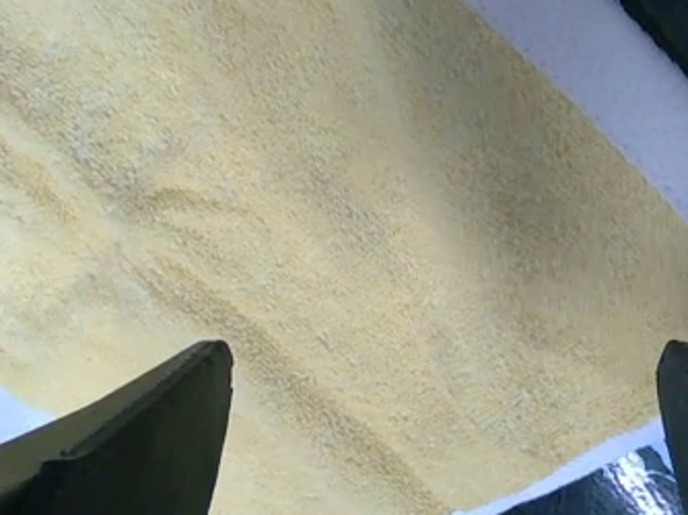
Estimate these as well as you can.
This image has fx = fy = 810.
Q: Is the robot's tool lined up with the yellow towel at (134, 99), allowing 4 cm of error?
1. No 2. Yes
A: 1. No
